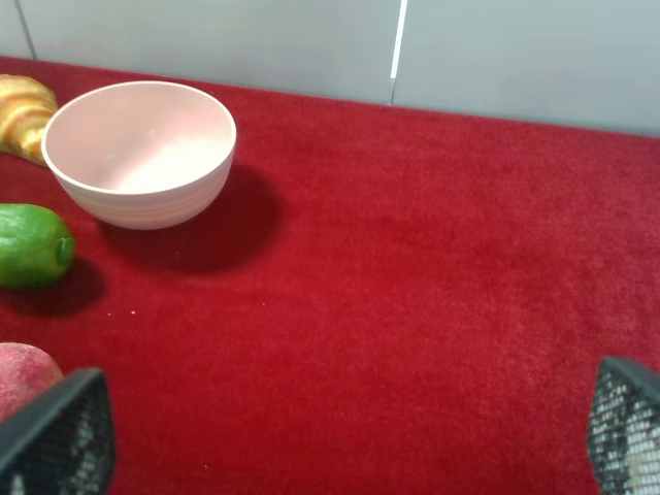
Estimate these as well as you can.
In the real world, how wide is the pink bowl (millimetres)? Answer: About 139 mm, judging by the image.
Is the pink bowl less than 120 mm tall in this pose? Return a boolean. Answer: true
